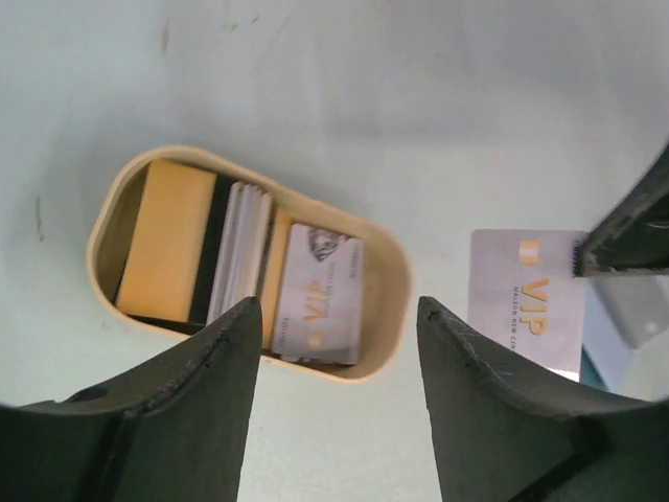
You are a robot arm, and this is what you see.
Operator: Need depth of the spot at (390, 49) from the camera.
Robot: 0.379 m
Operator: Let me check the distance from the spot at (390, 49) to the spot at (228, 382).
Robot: 0.348 m
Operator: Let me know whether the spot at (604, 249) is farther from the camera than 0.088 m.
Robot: Yes
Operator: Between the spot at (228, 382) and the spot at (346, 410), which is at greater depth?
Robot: The spot at (346, 410)
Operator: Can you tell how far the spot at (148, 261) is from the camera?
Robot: 0.241 m
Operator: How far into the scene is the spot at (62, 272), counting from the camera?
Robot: 0.255 m
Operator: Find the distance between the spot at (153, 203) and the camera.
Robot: 0.246 m
